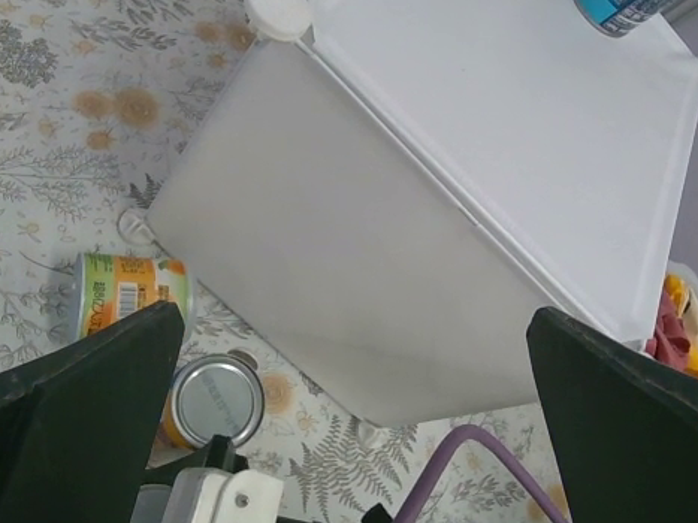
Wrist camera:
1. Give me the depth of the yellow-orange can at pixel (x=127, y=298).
44.6 cm
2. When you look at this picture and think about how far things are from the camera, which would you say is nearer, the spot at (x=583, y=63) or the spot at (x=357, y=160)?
The spot at (x=357, y=160)
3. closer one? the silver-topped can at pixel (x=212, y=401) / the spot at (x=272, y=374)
The silver-topped can at pixel (x=212, y=401)
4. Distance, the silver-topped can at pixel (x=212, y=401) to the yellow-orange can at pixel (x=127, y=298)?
11.8 cm
